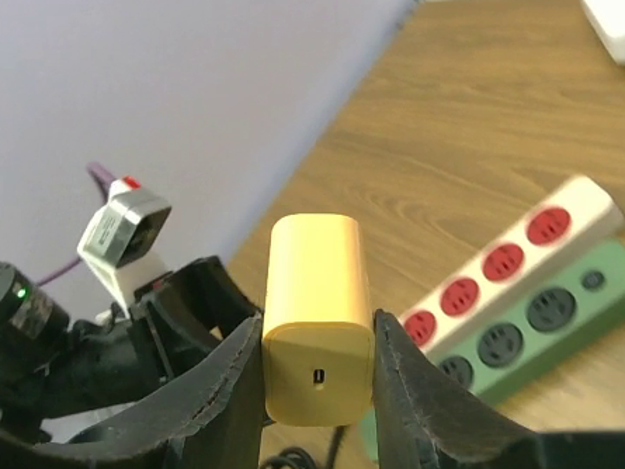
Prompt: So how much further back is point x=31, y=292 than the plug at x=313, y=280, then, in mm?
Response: The gap is 210 millimeters.

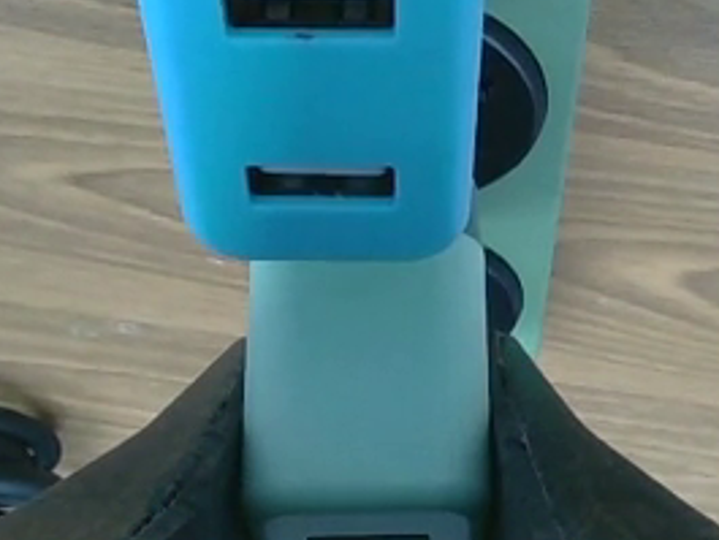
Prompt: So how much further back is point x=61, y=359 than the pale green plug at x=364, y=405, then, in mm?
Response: The gap is 148 millimeters.

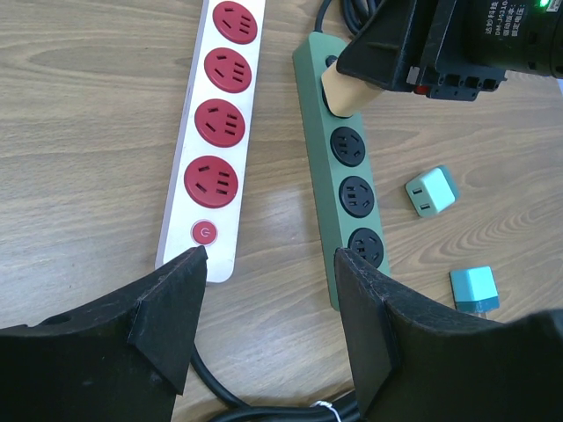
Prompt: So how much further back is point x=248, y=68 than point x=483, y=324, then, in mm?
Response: The gap is 200 millimeters.

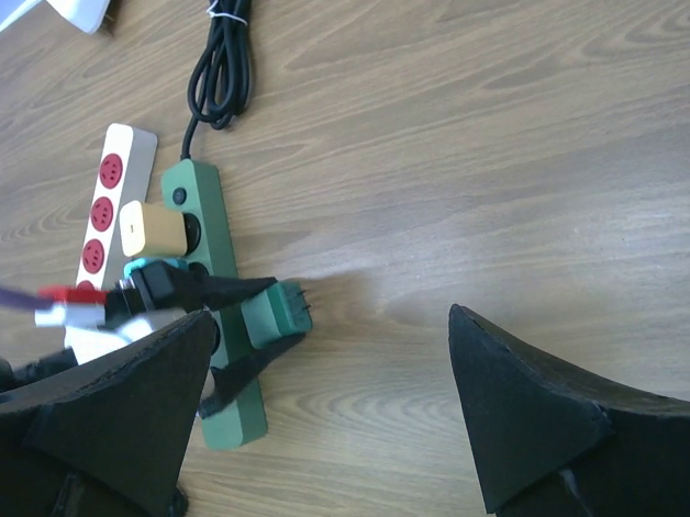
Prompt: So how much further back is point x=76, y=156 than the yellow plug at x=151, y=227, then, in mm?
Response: The gap is 187 millimeters.

